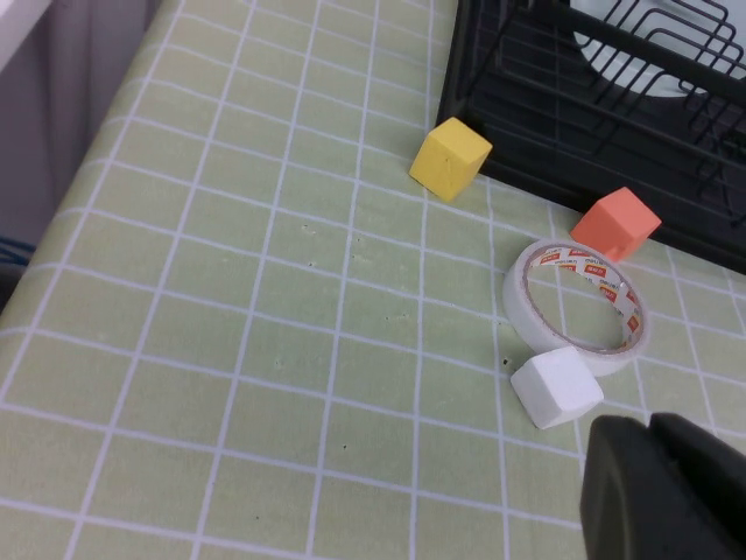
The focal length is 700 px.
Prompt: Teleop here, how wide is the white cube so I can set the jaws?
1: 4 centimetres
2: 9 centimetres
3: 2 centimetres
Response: 1: 4 centimetres

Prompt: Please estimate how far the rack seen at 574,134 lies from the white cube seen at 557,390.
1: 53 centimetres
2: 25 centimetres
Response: 2: 25 centimetres

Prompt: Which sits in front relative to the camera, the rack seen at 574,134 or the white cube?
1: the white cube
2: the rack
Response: 1: the white cube

